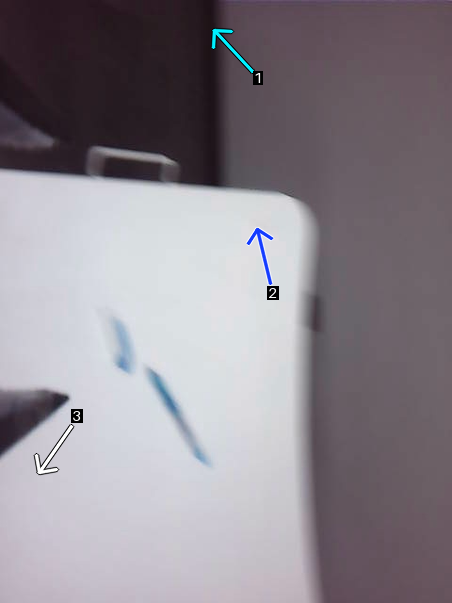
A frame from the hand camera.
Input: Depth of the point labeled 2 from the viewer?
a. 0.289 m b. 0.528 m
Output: b
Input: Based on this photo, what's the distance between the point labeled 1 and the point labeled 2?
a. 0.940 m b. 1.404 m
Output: a
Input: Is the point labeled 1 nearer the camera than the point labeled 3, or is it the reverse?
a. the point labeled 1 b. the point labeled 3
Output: b
